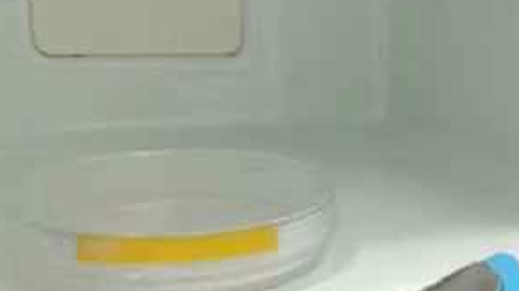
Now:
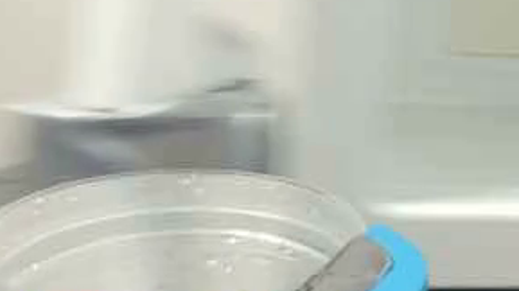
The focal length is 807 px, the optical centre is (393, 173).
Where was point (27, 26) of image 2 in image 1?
out of view
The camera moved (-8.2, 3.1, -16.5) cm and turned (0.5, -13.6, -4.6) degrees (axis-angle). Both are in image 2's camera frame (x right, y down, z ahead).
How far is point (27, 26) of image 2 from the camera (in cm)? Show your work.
Same point in image 1: out of view, so can't triangulate
Depth by eye ≈ 60.4 cm
